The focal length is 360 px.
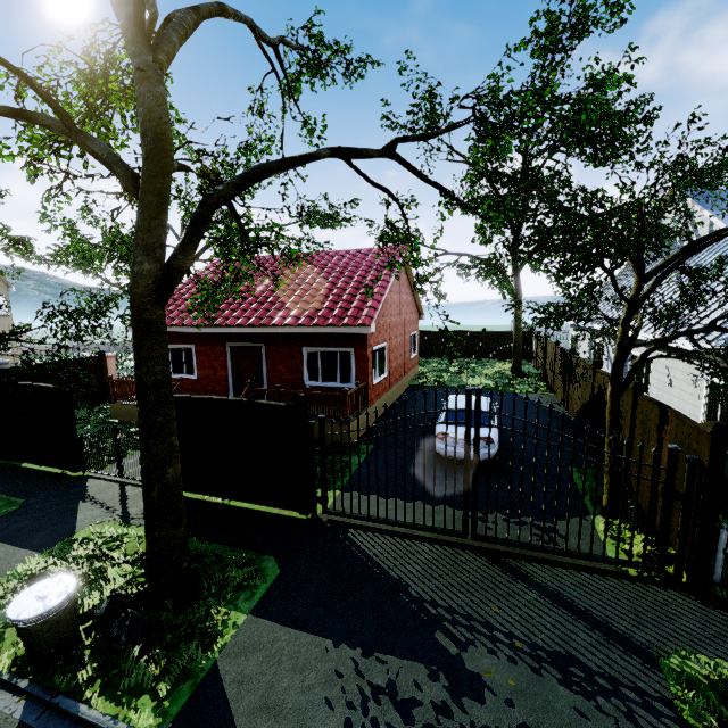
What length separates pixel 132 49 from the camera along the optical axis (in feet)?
16.9

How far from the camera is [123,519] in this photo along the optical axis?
308 inches

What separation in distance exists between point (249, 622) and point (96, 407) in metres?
14.6

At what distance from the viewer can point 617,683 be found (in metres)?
4.30

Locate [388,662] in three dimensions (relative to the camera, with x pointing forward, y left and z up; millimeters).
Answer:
(4621, -310, -3791)

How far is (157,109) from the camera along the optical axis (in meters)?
5.13

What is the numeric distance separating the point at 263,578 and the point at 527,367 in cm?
2157

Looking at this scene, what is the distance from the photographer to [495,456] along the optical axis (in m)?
9.85

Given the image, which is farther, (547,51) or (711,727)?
(547,51)

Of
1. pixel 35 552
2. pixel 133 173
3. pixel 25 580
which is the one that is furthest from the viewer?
pixel 35 552

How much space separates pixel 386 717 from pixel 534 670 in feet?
6.24

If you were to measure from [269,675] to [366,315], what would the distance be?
952 cm

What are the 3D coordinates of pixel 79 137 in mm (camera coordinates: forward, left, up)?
(5719, 4477, 3565)

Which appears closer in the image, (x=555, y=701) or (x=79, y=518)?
(x=555, y=701)

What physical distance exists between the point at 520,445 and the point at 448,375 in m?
10.2

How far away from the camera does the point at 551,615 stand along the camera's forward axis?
522 centimetres

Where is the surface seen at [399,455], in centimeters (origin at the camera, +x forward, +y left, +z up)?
(1061, -104, -267)

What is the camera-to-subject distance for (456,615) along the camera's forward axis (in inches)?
207

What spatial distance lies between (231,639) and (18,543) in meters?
5.40

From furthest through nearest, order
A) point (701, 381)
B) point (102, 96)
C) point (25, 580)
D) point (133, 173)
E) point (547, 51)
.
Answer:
point (547, 51) → point (701, 381) → point (102, 96) → point (25, 580) → point (133, 173)

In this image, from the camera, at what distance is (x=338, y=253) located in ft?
57.2

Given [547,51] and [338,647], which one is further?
[547,51]

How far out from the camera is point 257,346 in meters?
14.1
